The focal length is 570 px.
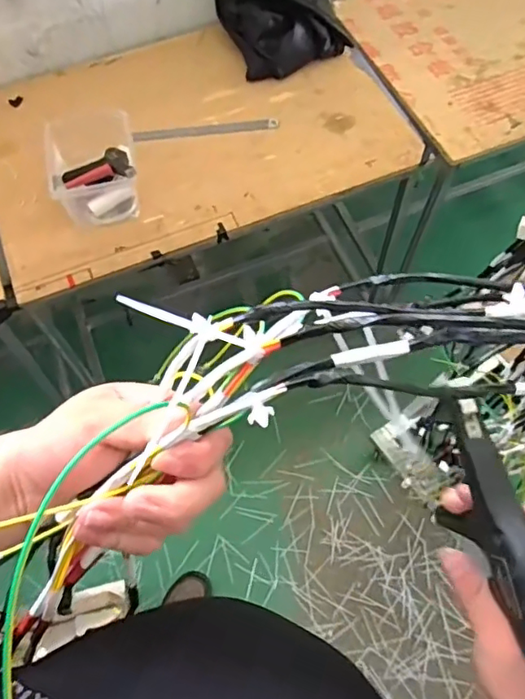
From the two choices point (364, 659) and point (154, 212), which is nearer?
point (154, 212)

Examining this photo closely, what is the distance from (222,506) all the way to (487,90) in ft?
3.896

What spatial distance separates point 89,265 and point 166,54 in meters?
0.599

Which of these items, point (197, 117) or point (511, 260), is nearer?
point (511, 260)

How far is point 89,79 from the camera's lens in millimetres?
1271

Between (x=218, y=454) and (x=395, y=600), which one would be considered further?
(x=395, y=600)

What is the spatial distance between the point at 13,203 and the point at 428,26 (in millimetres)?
1042

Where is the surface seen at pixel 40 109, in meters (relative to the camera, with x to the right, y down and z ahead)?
(-0.494, -0.533, 1.237)

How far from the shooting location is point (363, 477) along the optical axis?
5.078ft

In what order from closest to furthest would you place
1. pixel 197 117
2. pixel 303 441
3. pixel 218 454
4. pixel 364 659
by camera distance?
pixel 218 454 → pixel 197 117 → pixel 364 659 → pixel 303 441

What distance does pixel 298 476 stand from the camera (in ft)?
5.099

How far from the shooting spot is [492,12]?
136.7 centimetres

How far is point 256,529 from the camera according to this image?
4.893 ft

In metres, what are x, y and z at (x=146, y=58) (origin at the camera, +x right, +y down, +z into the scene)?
(-0.272, -0.683, 1.311)

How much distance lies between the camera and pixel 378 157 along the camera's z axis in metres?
1.145

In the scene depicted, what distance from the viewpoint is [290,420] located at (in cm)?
159.2

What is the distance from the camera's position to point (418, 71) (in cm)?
128.6

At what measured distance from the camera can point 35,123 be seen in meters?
1.220

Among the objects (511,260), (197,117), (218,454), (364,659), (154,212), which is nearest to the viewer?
(218,454)

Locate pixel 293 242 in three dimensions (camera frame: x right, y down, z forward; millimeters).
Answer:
(101, -353, 1860)

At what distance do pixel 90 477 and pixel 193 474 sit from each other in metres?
0.058

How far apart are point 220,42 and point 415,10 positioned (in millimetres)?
483

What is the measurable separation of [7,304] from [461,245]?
1.786m
